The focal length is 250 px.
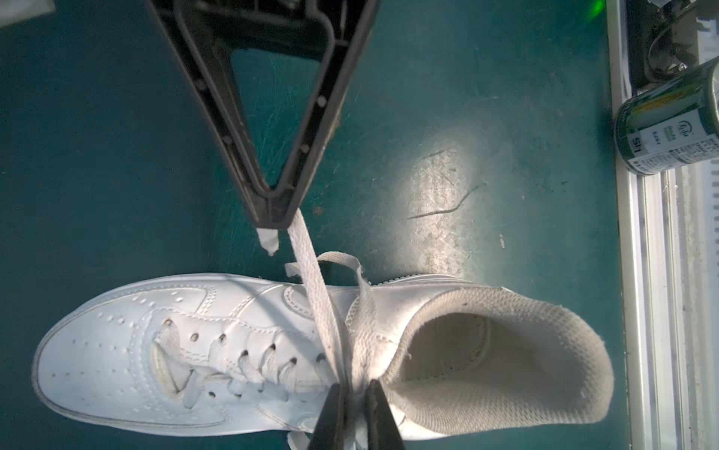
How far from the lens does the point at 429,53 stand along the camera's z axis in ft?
0.72

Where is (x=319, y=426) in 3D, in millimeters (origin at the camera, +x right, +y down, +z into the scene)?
(-10, 49, 71)

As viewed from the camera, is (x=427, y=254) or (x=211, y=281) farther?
(x=427, y=254)

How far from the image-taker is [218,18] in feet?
0.22

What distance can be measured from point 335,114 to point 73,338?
17.5 centimetres

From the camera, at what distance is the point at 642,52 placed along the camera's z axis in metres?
0.25

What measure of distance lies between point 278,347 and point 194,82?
10.4 cm

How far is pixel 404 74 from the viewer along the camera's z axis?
0.706ft

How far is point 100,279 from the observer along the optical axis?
0.18 m

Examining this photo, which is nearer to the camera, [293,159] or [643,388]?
[293,159]

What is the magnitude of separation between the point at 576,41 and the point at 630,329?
270 mm

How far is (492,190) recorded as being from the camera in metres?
0.23

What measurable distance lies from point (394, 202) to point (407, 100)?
8.3cm

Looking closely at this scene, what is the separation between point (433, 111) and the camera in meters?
0.22

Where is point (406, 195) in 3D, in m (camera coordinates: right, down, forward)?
(0.044, -0.034, 0.215)

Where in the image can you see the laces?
(311, 281)

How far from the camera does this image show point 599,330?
24.7 centimetres
